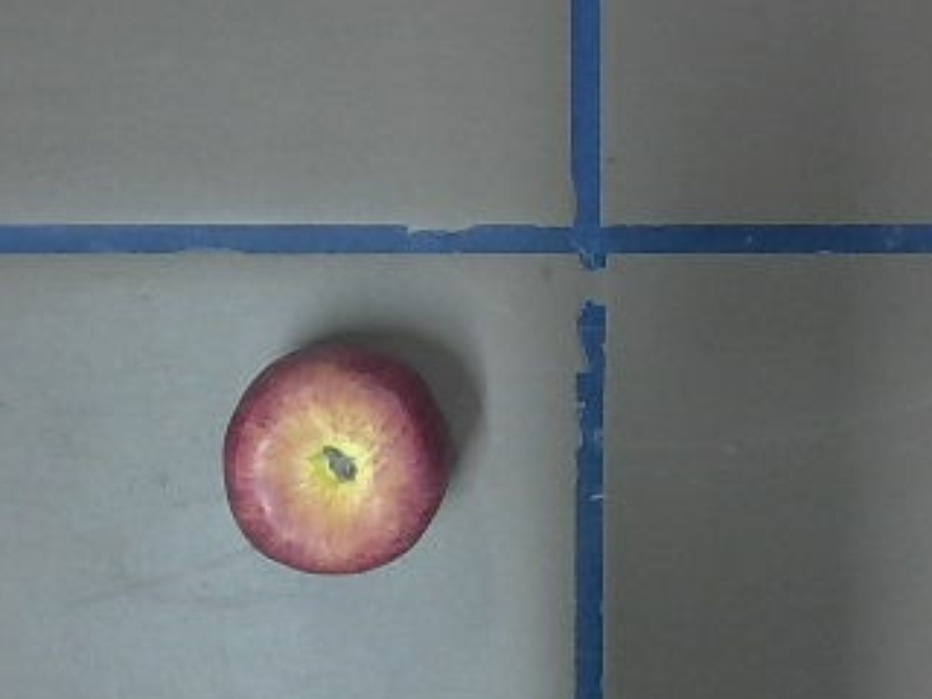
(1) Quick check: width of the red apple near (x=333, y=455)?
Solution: 2.5 inches.
